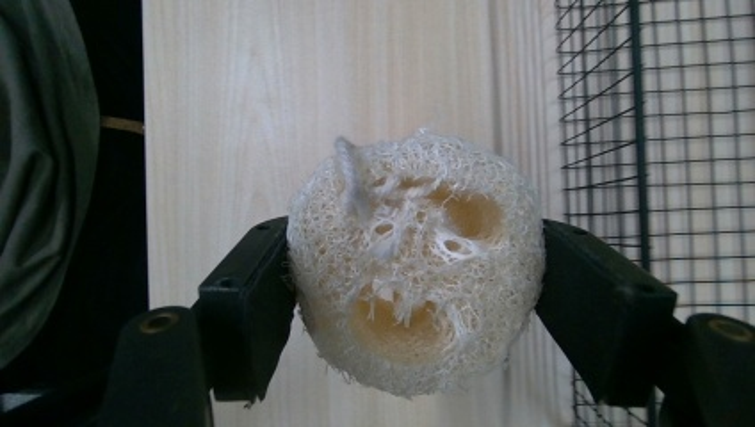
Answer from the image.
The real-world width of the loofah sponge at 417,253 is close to 4.9cm.
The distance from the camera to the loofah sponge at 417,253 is 7.2cm.
